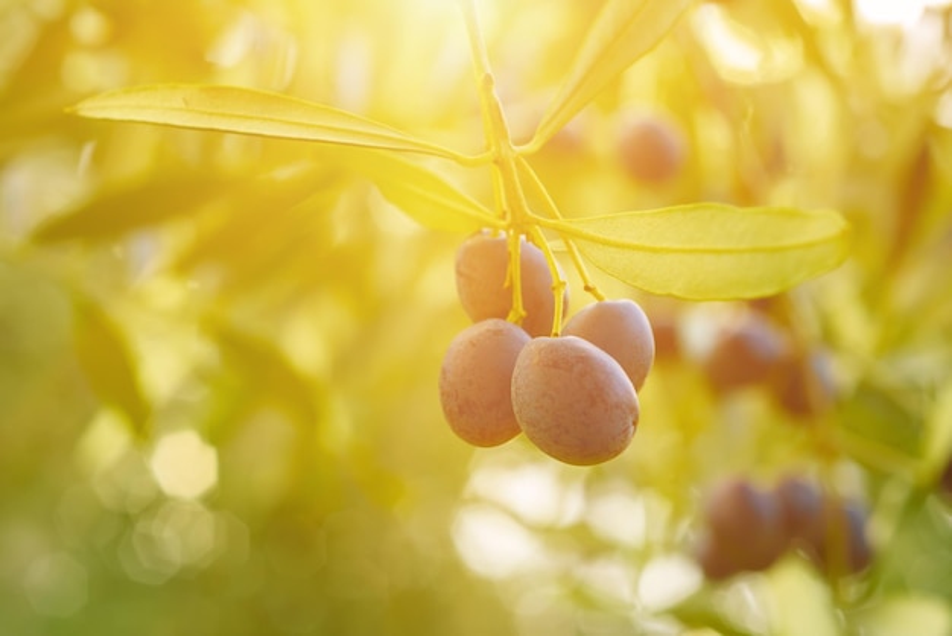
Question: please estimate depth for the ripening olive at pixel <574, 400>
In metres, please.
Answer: Around 0.237 metres

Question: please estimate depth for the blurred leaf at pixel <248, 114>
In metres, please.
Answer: Around 0.242 metres

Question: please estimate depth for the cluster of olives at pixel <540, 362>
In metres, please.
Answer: Around 0.239 metres

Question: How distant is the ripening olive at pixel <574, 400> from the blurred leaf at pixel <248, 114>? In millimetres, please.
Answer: Around 64 millimetres

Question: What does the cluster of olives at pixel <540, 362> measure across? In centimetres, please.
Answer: Around 3.6 centimetres

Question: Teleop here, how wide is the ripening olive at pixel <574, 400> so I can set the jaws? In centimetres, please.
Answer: Around 1.7 centimetres

